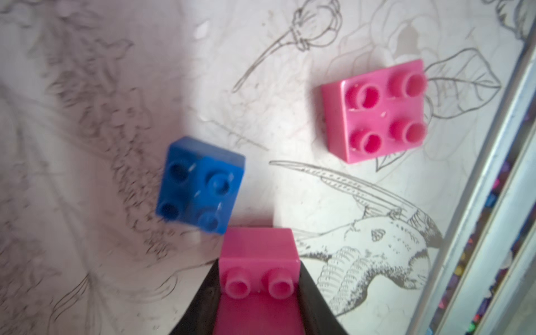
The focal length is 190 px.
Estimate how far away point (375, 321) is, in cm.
13.0
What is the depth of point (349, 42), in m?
0.083
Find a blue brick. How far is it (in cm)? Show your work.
Pixel: (203, 171)
Opposite edges: (163, 174), (236, 195)
Apparent size = √((236 − 163)² + (195 − 174)²) = 76 px
Real size ≈ 3.1 cm
Distance from the camera = focal length × real size ÷ apparent size = 190 × 3.1 ÷ 76 = 7.8 cm
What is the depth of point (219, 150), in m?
0.090
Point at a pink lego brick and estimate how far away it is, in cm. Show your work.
Pixel: (259, 258)
Opposite edges: (218, 263), (300, 263)
Apparent size = 300 − 218 = 82 px
Real size ≈ 3.1 cm
Distance from the camera = focal length × real size ÷ apparent size = 190 × 3.1 ÷ 82 = 7.2 cm
